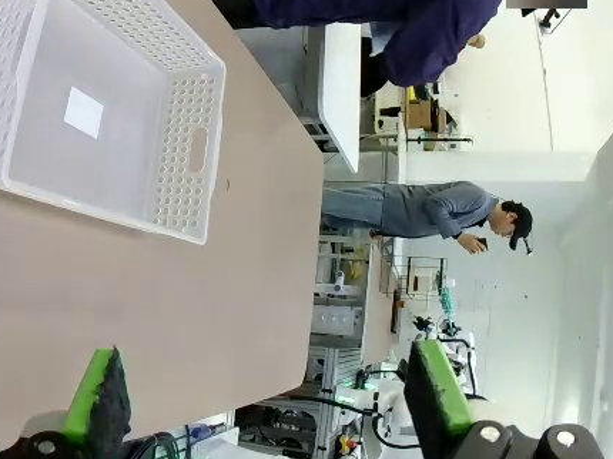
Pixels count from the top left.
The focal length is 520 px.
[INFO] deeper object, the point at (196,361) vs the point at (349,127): The point at (349,127)
